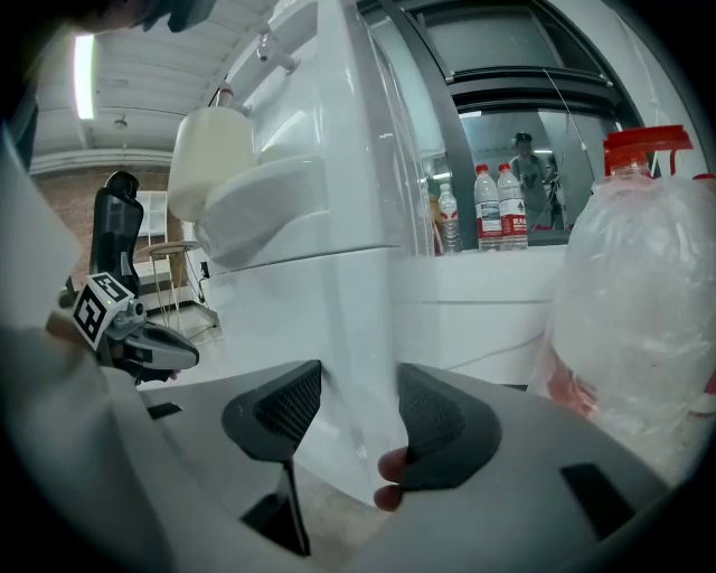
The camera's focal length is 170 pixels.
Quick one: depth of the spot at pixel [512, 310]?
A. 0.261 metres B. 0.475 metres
A.
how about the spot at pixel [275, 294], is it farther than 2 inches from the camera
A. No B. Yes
B.
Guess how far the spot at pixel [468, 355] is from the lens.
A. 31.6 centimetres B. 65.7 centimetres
A.
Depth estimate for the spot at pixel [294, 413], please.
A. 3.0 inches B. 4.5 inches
A.
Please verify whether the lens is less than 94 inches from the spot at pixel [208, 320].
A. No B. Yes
B.
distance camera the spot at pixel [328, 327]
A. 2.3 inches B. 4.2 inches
B.
